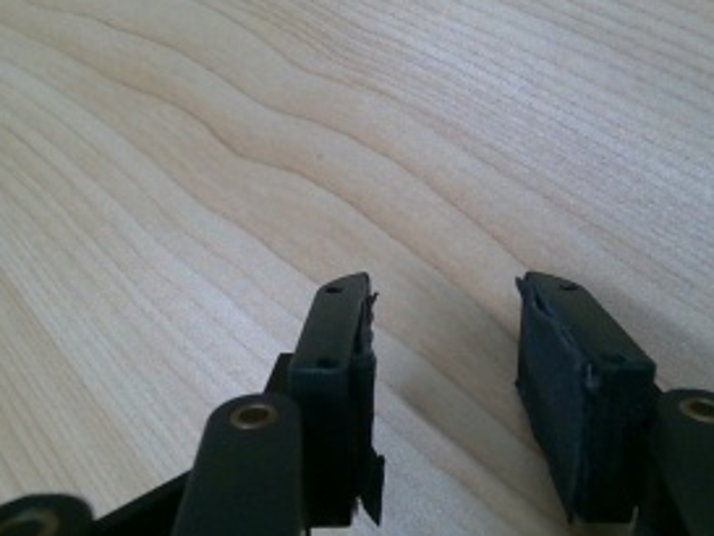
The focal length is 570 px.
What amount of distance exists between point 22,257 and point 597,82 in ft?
0.52

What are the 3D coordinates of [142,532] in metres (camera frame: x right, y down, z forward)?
(-0.024, 0.030, 0.066)

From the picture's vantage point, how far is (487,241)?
0.12 meters

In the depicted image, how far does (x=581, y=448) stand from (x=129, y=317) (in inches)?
4.58

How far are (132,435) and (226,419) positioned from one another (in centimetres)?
8.3

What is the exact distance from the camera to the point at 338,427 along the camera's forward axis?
0.07 m

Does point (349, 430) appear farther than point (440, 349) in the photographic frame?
No

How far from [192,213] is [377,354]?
0.06 metres

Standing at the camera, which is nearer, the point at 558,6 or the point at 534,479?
the point at 534,479

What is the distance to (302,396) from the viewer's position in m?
0.07

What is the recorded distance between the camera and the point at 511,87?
0.13 metres

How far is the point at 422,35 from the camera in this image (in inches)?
5.42

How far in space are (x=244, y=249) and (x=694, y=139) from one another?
102 millimetres

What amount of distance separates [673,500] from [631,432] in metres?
0.01

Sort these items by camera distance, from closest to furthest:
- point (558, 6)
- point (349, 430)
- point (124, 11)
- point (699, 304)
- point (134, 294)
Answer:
point (349, 430)
point (699, 304)
point (558, 6)
point (134, 294)
point (124, 11)

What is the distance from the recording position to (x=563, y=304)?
82mm

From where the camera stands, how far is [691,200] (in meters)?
0.11

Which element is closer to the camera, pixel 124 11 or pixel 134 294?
pixel 134 294

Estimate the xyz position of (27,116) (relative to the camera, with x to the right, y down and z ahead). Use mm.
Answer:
(-101, -46, 182)

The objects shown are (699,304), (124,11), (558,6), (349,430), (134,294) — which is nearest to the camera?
(349,430)

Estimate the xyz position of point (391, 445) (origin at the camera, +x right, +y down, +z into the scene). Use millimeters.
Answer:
(7, 37, 116)

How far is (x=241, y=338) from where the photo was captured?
135 millimetres

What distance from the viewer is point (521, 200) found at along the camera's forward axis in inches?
4.70
